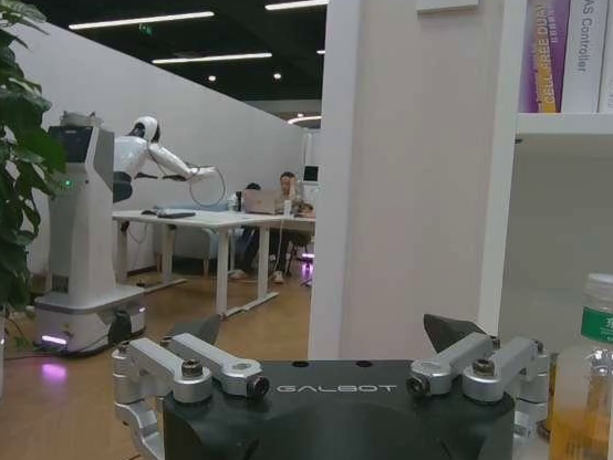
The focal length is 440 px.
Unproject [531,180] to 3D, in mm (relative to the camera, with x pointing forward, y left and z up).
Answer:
(596, -306, 68)

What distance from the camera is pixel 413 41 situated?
64.8 cm

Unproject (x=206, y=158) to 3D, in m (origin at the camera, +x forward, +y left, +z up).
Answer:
(5.179, 1.206, 0.859)

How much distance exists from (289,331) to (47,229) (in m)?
2.061

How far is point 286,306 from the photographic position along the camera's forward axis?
3.605 meters

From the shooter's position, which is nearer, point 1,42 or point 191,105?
point 1,42

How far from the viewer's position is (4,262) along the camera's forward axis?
67.07 inches

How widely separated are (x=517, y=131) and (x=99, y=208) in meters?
2.406

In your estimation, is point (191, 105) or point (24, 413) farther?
point (191, 105)

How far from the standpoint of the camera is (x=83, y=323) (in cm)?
231.7

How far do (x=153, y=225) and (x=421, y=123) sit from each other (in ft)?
13.584

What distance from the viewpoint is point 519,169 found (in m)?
0.600

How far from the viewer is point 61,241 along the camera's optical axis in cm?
233.5

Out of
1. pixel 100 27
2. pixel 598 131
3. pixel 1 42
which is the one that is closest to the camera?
pixel 598 131

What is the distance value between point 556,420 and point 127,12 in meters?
7.453

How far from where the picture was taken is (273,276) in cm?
456.6

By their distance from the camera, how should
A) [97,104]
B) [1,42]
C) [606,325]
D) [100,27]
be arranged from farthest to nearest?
[100,27]
[97,104]
[1,42]
[606,325]

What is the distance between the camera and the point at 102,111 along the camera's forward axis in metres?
3.867

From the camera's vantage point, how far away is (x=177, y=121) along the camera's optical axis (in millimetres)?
4741

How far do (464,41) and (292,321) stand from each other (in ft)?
9.251

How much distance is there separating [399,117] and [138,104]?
4145 millimetres

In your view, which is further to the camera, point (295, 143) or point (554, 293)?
point (295, 143)

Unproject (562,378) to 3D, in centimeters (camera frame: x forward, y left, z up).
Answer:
(41.6, -24.1, -14.0)
